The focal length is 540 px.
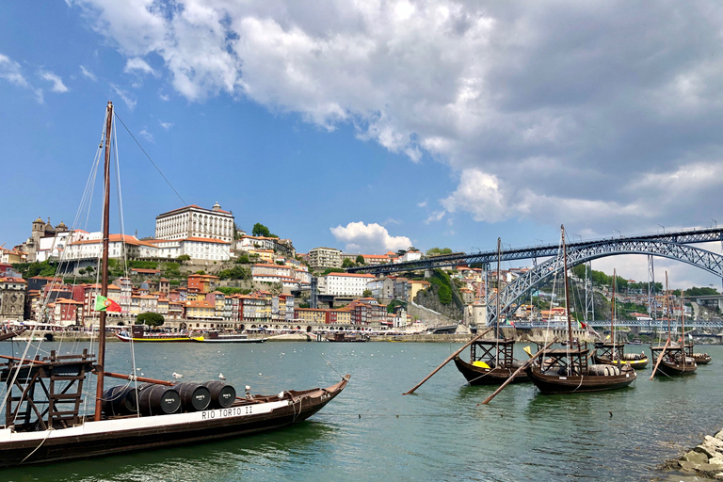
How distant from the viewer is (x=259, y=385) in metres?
26.0

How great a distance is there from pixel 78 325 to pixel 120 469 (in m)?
74.8

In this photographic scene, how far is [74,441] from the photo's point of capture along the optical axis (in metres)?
11.6

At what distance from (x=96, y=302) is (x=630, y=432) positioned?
51.9 ft

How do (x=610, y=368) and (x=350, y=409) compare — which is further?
(x=610, y=368)

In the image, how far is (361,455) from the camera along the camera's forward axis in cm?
1362

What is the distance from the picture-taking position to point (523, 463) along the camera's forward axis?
13008mm

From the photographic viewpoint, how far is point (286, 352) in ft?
182

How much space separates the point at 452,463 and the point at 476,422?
538 cm

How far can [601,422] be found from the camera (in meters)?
18.7

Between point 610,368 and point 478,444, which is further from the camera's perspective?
point 610,368

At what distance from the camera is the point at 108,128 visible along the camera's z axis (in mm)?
13148

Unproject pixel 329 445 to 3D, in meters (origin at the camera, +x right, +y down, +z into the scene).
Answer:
(-0.86, 5.41, 14.41)

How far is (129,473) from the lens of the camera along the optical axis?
1157 centimetres

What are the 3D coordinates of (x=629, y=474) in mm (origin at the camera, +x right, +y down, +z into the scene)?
(5971, 5215, 12148)

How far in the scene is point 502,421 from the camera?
18406 millimetres

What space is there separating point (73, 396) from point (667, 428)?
17.6 metres

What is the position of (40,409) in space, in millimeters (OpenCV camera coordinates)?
(-9873, 5160, 16734)

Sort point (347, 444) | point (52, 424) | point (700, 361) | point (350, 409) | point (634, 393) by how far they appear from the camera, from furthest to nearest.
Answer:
point (700, 361)
point (634, 393)
point (350, 409)
point (347, 444)
point (52, 424)

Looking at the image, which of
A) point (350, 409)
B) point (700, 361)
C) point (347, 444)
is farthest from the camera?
point (700, 361)

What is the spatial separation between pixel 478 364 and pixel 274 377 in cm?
1133

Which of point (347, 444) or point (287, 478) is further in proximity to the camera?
point (347, 444)

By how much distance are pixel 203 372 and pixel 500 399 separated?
1867 cm
